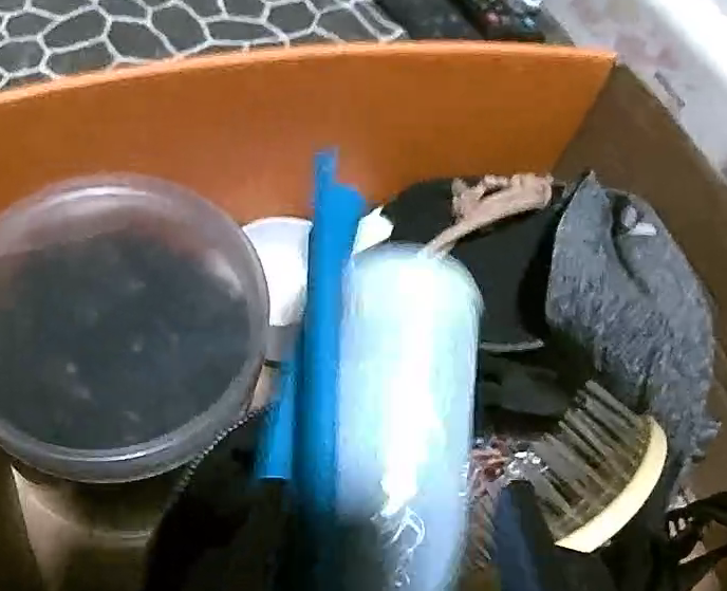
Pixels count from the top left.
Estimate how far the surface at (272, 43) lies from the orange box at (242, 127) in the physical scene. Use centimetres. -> 15.3cm.
